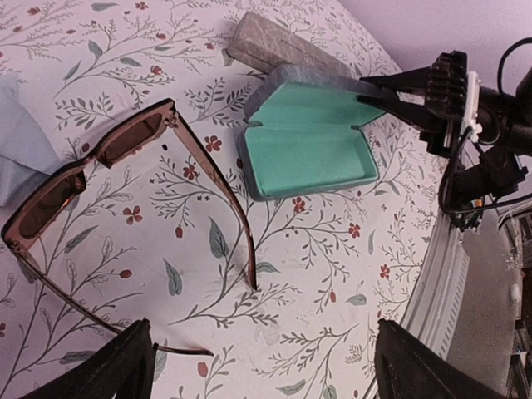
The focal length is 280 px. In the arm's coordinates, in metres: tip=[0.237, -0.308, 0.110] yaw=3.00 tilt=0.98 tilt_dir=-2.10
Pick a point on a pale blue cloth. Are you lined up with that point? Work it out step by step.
Pale blue cloth: at (28, 158)
Where the gripper would land if lowered vertically: (190, 325)
Error right in the image: about -0.131 m
Error up in the image: about 0.090 m
Image right, in the arm's axes = (cos(yaw), sin(yaw)) = (cos(3.00), sin(3.00)) = (-0.990, 0.141)
Image up, in the arm's axes = (-sin(yaw), cos(yaw)) = (-0.141, -0.990)
Move = error right * image right + error up * image up = -0.131 * (-0.990, 0.141) + 0.090 * (-0.141, -0.990) = (0.117, -0.108) m
Goal = tip + move = (0.237, -0.308) + (0.117, -0.108) = (0.354, -0.416) m
Distance to move = sqrt(0.117^2 + (-0.108)^2) = 0.159 m
Lined up (within 0.02 m)? 0.159 >= 0.02, so no
